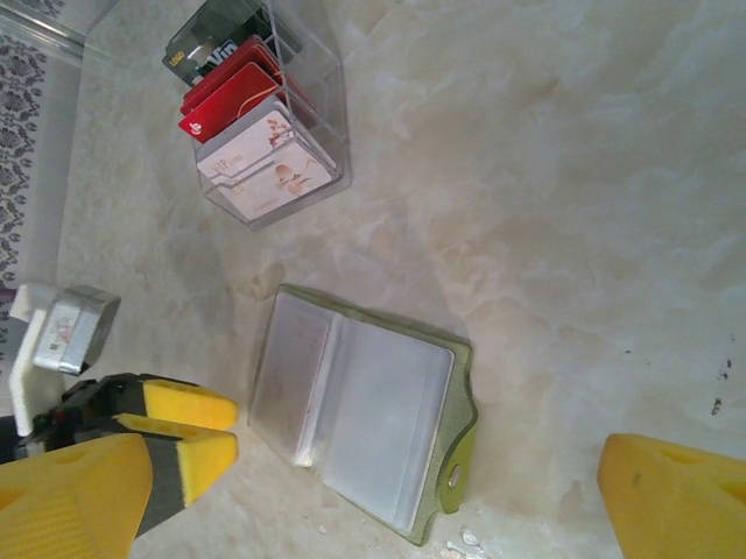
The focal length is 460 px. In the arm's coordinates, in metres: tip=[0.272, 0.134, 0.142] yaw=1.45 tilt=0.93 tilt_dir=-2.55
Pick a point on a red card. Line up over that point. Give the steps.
Red card: pixel (245, 90)
Going straight down, the gripper lands at: (580, 414)
Gap right in the picture ≈ -0.155 m
Gap up in the picture ≈ 0.187 m
Picture right, in the arm's axes = (cos(yaw), sin(yaw)) = (cos(1.45), sin(1.45)) = (0.121, 0.993)
Picture up, in the arm's axes = (-sin(yaw), cos(yaw)) = (-0.993, 0.121)
Move = gap right × picture right + gap up × picture up = -0.155 × (0.121, 0.993) + 0.187 × (-0.993, 0.121) = (-0.204, -0.131) m
Target = tip + move = (0.272, 0.134) + (-0.204, -0.131) = (0.068, 0.003) m
Length of the move = √((-0.204)² + (-0.131)²) = 0.242 m
Lined up to begin with (within 0.02 m)? 0.242 ≥ 0.02, so no
